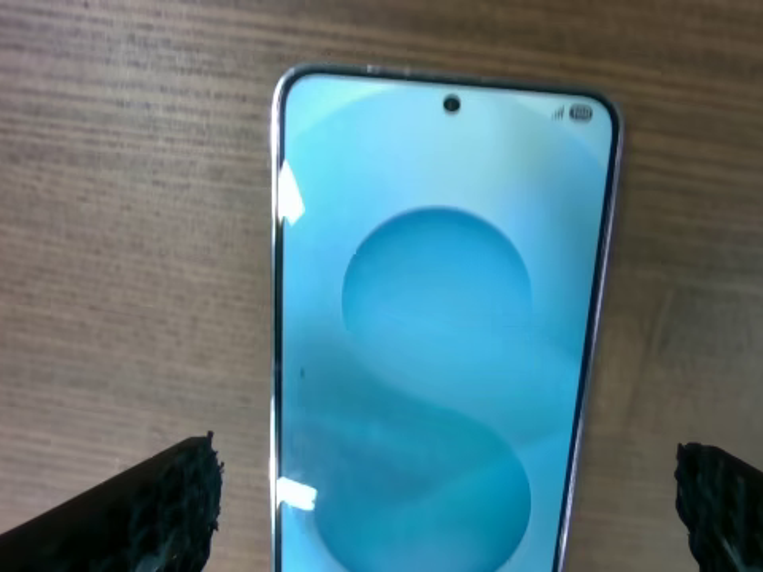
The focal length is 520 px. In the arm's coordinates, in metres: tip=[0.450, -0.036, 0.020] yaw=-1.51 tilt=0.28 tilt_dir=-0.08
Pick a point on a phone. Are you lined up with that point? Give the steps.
Phone: at (445, 173)
Spot straight below the gripper: (450, 412)
Offset right in the image ≈ -0.002 m
Offset up in the image ≈ 0.054 m
Image right, in the arm's axes = (cos(yaw), sin(yaw)) = (cos(-1.51), sin(-1.51)) = (0.061, -0.998)
Image up, in the arm's axes = (-sin(yaw), cos(yaw)) = (0.998, 0.061)
Move = offset right · image right + offset up · image up = -0.002 · (0.061, -0.998) + 0.054 · (0.998, 0.061) = (0.054, 0.005) m
Goal = tip + move = (0.450, -0.036) + (0.054, 0.005) = (0.504, -0.031) m
Length of the move = √(0.054² + 0.005²) = 0.054 m
Lined up (within 0.02 m)? 0.054 ≥ 0.02, so no
